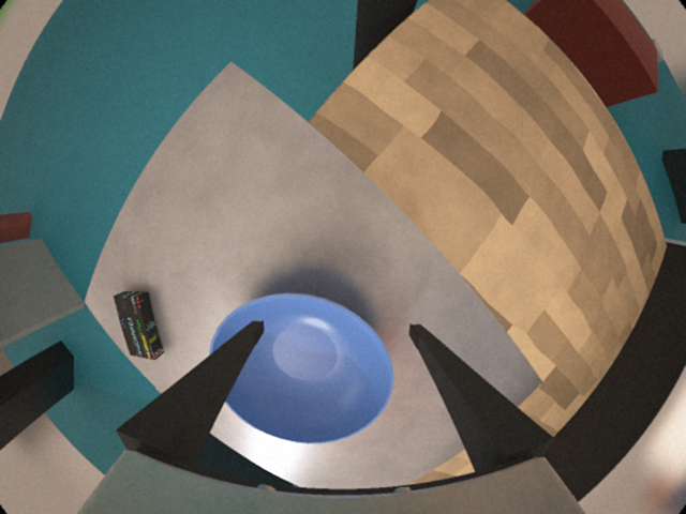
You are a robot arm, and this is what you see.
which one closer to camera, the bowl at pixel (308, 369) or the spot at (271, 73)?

bowl at pixel (308, 369)

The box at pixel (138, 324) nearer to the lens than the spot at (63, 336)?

yes

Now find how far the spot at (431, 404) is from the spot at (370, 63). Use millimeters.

446

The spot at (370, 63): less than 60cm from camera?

yes

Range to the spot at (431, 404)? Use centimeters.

31.7

